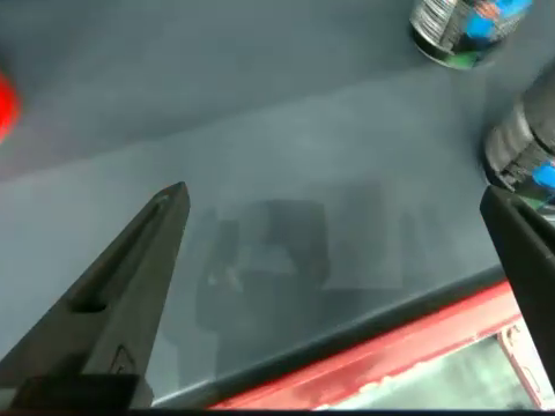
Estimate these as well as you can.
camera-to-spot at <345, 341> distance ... 17.9 centimetres.
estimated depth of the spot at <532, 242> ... 9.1 centimetres.
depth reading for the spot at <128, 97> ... 25.1 centimetres.
